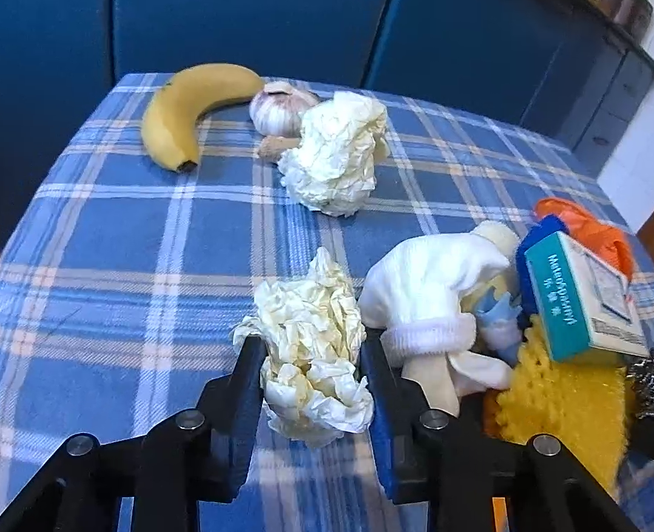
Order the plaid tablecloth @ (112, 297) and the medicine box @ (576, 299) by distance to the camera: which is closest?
medicine box

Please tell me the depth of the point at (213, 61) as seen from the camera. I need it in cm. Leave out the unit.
42.7

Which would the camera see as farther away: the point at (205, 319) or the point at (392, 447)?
point at (205, 319)

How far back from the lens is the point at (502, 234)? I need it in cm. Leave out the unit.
20.9

